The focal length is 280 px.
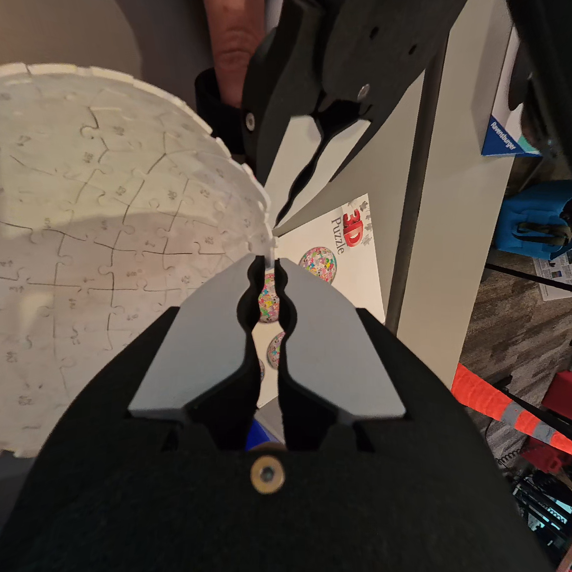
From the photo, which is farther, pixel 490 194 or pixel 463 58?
pixel 490 194

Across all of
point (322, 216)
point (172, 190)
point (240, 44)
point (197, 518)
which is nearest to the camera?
point (197, 518)

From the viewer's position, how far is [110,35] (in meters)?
0.134

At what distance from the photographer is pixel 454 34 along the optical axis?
0.801 ft

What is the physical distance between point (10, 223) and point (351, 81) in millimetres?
155

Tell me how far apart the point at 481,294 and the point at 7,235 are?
7.194 ft

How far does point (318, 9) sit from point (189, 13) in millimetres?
117

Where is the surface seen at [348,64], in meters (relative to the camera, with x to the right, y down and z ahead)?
(0.021, -0.077, 0.097)

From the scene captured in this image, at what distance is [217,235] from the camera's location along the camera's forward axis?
16.1 cm

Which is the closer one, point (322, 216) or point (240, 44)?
point (240, 44)

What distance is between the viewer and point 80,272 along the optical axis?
0.147 m

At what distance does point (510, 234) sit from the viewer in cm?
158.0

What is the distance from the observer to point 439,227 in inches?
12.63

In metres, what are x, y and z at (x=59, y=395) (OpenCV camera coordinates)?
(-0.099, 0.048, 0.116)

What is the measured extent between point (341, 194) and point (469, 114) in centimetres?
17.0

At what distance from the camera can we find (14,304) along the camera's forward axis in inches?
4.62

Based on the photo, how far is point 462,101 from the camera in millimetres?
275

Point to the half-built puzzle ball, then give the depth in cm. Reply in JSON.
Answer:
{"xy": [58, 238], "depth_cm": 13.6}
